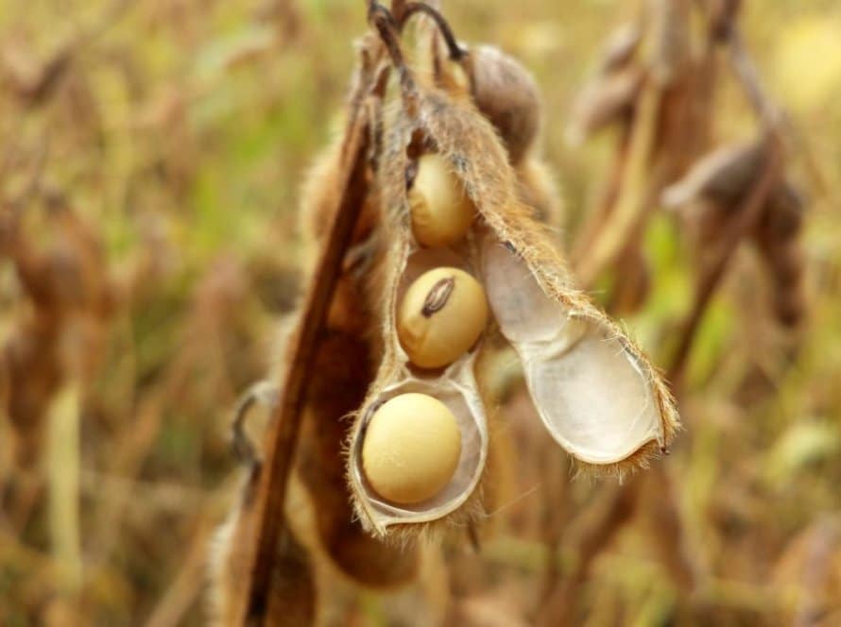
> For this image, determine the depth of the white pod lining near (571,366). Answer in a sentence.
The scene depth at the white pod lining near (571,366) is 0.105 metres.
> Could you estimate how far the dried soybean pod near (342,397) is from the camera? Answer in a sentence.
The distance between the lens and the dried soybean pod near (342,397) is 0.124 metres.
> What's the distance to the yellow soybean seed near (411,449) from the camera position? Answer in a sentence.
Measured from the camera, the yellow soybean seed near (411,449) is 0.097 metres away.
